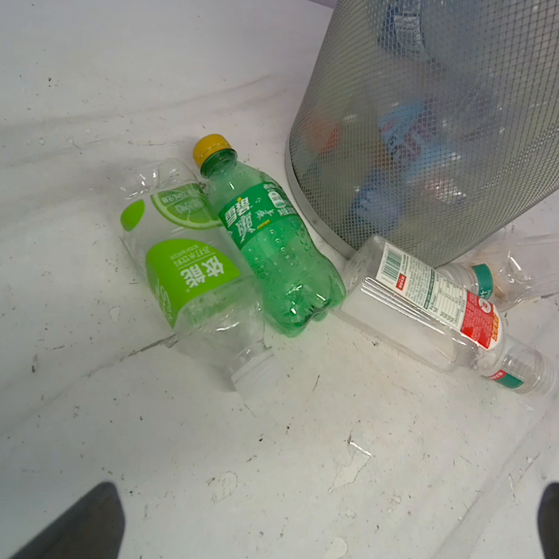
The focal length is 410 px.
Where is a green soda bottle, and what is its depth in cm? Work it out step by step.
Pixel: (302, 283)
Edges: (199, 140), (318, 318)
Size in the image = sqrt((318 - 199)**2 + (318 - 140)**2) = 214 px
Actual size ~ 16.1 cm
Depth = focal length * actual size / size in the image = 410 * 16.1 / 214 = 30.8 cm
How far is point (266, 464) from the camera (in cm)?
28.0
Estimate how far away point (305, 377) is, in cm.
31.9
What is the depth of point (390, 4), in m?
0.245
